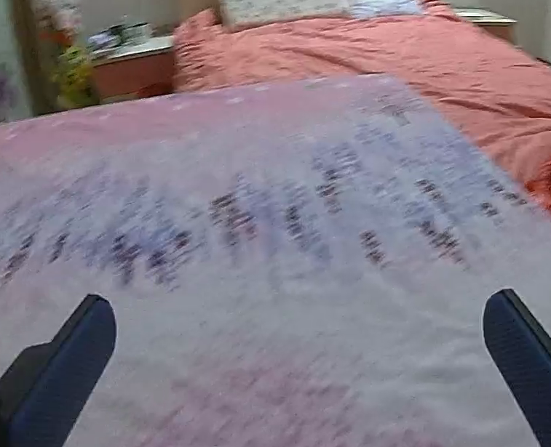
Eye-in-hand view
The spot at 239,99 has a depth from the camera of 59.1 centimetres.
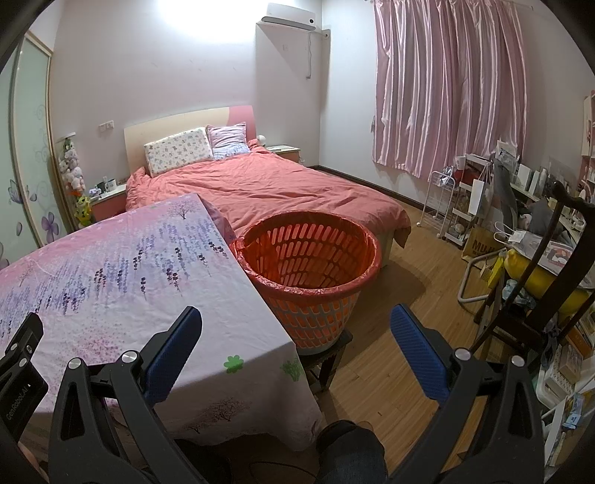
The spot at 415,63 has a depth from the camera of 156.9 centimetres.
